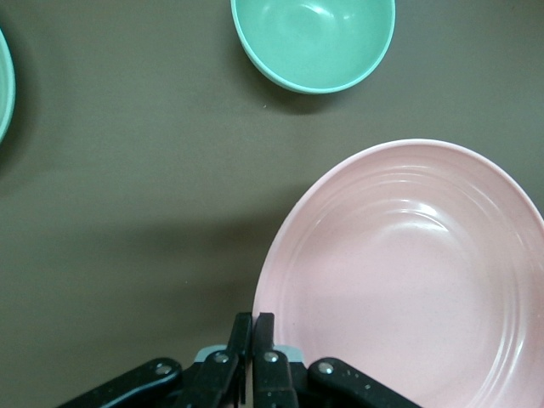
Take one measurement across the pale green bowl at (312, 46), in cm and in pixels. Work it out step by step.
Real size ≈ 12.1 cm
Edge pixels: (243, 46), (388, 46)
Size in pixels = 388 - 243 = 145 px
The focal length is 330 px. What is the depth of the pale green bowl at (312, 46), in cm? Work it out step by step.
Distance = focal length * real size / size in pixels = 330 * 12.1 / 145 = 27.5 cm
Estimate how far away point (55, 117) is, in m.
0.280
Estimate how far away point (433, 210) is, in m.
0.191
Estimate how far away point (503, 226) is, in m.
0.188
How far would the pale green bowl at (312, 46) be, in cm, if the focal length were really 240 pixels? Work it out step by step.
Distance = focal length * real size / size in pixels = 240 * 12.1 / 145 = 20.0 cm
